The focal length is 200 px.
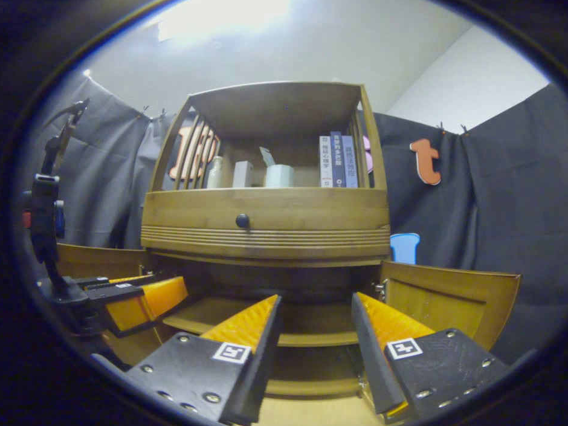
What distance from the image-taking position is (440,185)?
55.8cm

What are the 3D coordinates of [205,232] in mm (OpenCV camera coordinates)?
(-128, 35, 294)

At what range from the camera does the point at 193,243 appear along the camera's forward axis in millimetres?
293

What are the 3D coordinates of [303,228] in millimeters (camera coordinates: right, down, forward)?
(27, 26, 277)

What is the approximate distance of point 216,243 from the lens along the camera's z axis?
11.38 inches

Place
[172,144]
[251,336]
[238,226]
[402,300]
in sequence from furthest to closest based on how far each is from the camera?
[172,144] > [238,226] > [402,300] > [251,336]

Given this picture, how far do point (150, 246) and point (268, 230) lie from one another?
245mm

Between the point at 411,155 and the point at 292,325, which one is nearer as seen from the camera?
the point at 292,325

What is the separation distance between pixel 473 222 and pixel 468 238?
8.1 cm

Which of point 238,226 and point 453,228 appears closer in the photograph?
point 238,226

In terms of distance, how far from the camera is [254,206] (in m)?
0.295

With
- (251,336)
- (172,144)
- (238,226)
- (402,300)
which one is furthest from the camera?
(172,144)

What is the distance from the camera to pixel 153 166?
25.92 inches

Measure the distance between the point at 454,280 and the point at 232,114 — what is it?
698 mm

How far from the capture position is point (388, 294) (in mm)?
229

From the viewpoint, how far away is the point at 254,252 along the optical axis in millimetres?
278

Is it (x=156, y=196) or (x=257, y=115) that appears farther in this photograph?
(x=257, y=115)

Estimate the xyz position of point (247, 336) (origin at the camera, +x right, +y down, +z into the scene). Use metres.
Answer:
(-0.023, 0.076, 0.086)

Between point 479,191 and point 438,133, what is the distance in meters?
0.426

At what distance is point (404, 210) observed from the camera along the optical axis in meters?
0.567

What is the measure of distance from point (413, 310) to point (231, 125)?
73.4cm

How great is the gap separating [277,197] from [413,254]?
472mm

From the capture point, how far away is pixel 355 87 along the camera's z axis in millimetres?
407
